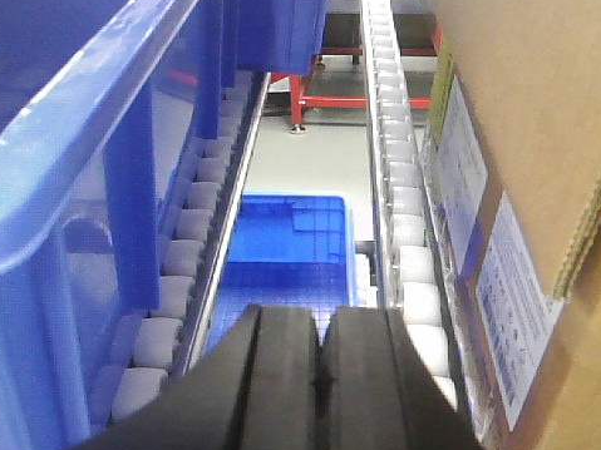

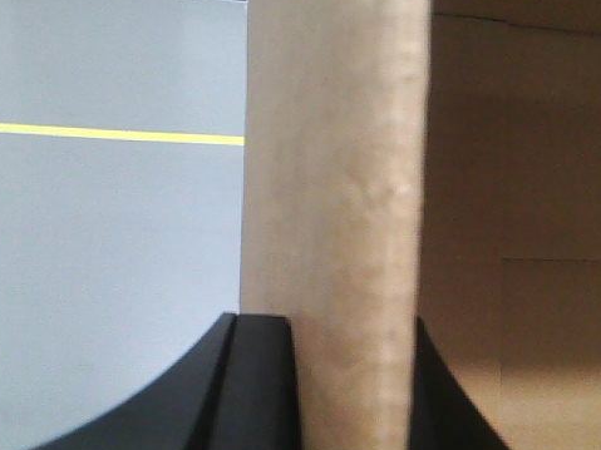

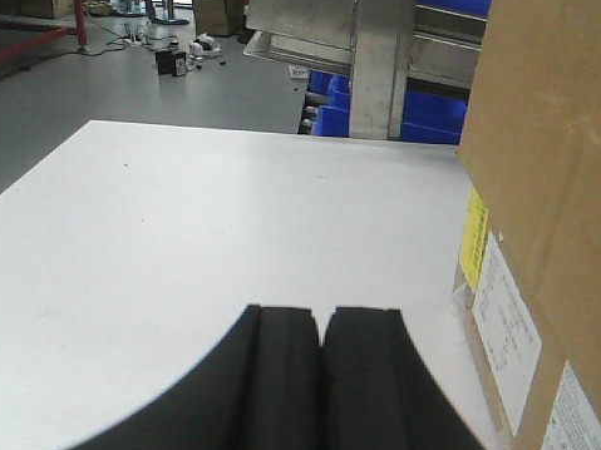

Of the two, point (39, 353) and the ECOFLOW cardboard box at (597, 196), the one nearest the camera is the ECOFLOW cardboard box at (597, 196).
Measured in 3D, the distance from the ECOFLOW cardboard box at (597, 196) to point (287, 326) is 14.0 cm.
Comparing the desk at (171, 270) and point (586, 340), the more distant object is the desk at (171, 270).
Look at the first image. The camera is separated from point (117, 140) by 26.4 cm.
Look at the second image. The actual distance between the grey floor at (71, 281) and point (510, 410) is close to 120.4 cm.
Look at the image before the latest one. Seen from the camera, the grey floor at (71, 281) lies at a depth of 136.9 cm.
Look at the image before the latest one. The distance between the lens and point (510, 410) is 33.3 cm.
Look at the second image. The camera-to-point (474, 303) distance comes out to 33.8 cm.
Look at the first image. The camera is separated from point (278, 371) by 9.6 cm.
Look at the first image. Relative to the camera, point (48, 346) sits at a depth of 18.5 cm.
